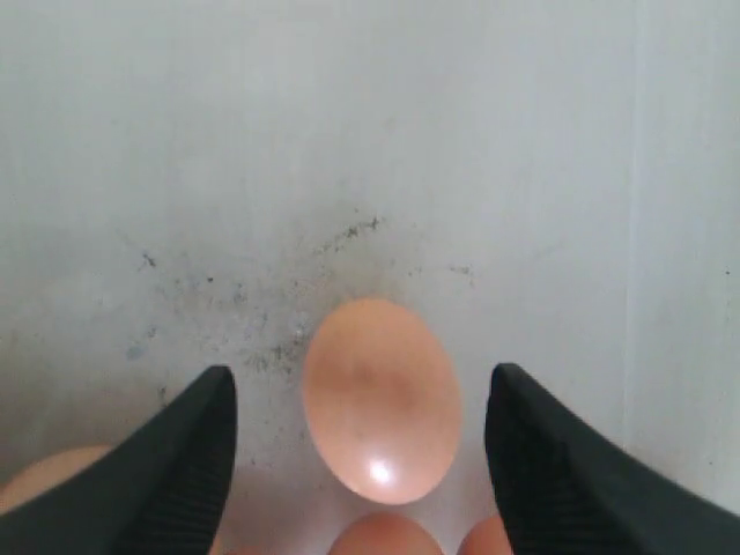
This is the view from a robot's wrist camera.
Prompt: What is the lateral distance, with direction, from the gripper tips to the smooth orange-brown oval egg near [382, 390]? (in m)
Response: Right 0.004 m.

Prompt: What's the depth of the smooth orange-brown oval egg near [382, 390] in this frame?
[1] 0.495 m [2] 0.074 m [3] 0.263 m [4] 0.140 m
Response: 4

